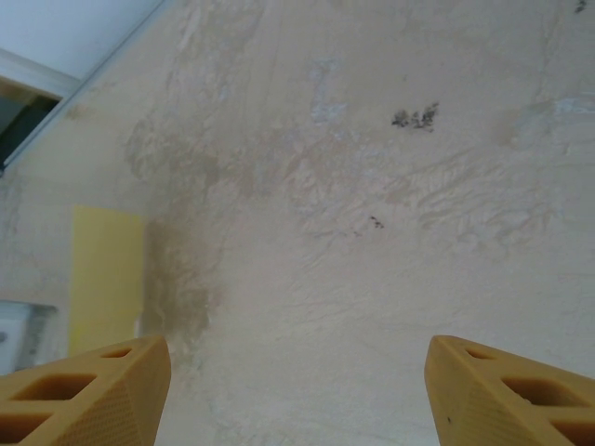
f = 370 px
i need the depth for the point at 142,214 41.9 cm.
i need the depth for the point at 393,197 24.9 cm.
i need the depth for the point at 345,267 26.5 cm.
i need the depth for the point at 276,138 31.4 cm.
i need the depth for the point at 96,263 34.9 cm.
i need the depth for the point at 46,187 58.6 cm.
